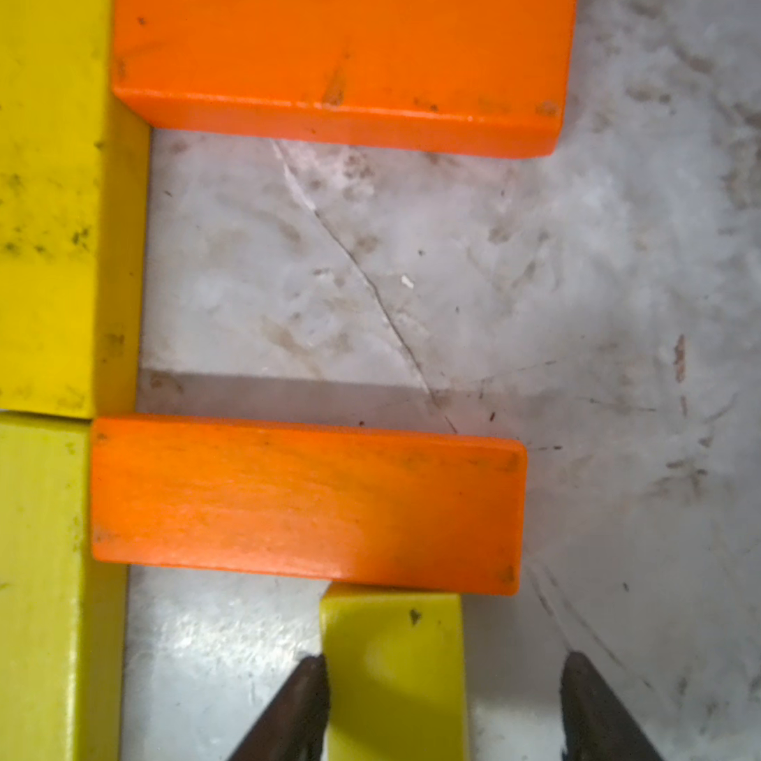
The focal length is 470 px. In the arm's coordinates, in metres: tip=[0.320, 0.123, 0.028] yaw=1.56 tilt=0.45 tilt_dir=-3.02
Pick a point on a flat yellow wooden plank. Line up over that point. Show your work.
Flat yellow wooden plank: pixel (399, 723)
Going straight down, the gripper lands at: (449, 682)
Error right in the picture ≈ -0.010 m
Error up in the picture ≈ -0.007 m
Picture right, in the arm's axes = (cos(yaw), sin(yaw)) = (cos(1.56), sin(1.56)) = (0.011, 1.000)
Picture up, in the arm's axes = (-sin(yaw), cos(yaw)) = (-1.000, 0.011)
Move = error right × picture right + error up × picture up = -0.010 × (0.011, 1.000) + (-0.007) × (-1.000, 0.011) = (0.007, -0.010) m
Goal = tip + move = (0.320, 0.123) + (0.007, -0.010) = (0.327, 0.113) m
Length of the move = √(0.007² + (-0.010)²) = 0.012 m
Lined up before moving (within 0.02 m)? 0.012 < 0.02, so yes
